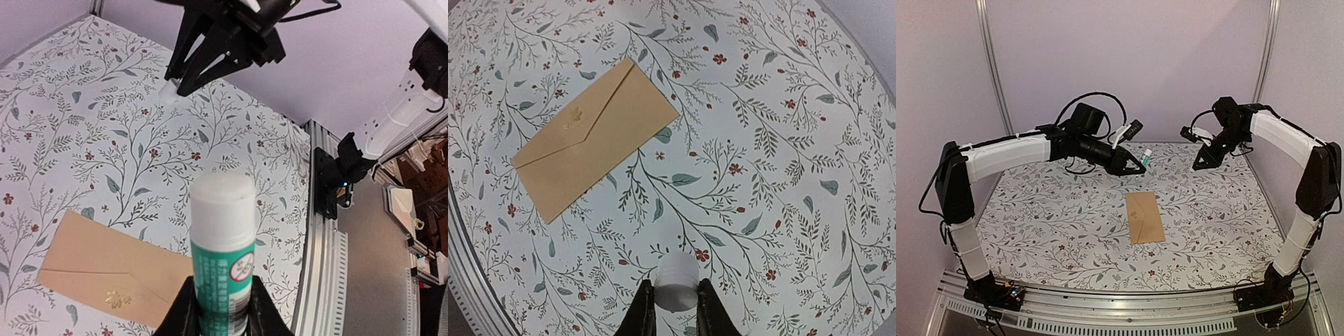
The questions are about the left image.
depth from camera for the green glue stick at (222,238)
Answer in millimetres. 57
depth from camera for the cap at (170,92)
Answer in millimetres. 223
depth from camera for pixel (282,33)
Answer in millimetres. 511
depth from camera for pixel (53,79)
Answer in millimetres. 358
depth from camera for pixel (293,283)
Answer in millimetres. 367
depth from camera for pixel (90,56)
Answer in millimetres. 425
